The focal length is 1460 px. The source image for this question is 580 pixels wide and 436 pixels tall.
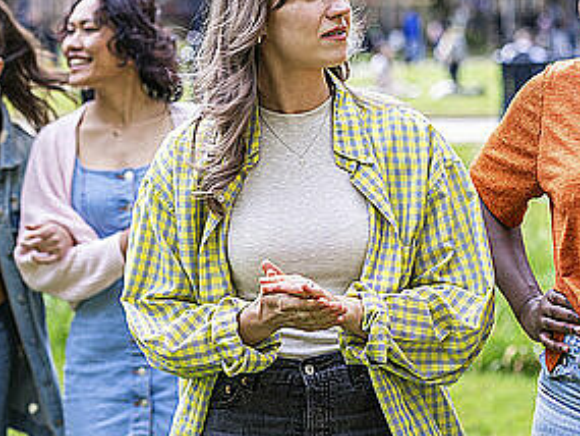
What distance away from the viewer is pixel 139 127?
4417mm

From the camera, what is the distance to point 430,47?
45112 mm

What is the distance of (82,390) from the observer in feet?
13.8

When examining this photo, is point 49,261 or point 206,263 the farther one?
point 49,261

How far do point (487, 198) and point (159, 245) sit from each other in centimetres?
75

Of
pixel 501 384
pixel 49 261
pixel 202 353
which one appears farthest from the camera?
pixel 501 384

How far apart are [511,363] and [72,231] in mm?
4388

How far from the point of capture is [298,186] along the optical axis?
310 centimetres

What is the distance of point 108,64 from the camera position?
14.3ft

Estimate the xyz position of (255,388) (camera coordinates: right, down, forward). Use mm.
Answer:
(-71, 351, 3026)

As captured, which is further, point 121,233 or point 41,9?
point 41,9

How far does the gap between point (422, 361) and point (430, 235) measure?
0.28 m

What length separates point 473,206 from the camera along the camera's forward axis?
10.1ft

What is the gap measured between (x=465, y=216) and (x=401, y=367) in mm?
355

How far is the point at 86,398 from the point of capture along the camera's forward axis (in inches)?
165

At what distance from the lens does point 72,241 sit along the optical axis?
4139 millimetres

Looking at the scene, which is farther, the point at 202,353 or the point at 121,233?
the point at 121,233

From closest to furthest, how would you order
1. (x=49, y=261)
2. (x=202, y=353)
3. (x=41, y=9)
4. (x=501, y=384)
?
1. (x=202, y=353)
2. (x=49, y=261)
3. (x=501, y=384)
4. (x=41, y=9)

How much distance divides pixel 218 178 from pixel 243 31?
31 cm

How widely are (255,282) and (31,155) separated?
144 centimetres

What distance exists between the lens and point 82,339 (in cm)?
421

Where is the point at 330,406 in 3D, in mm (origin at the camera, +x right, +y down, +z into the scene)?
(83, 385, 2995)

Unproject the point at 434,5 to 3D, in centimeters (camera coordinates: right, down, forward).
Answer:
(461, -679, 4666)
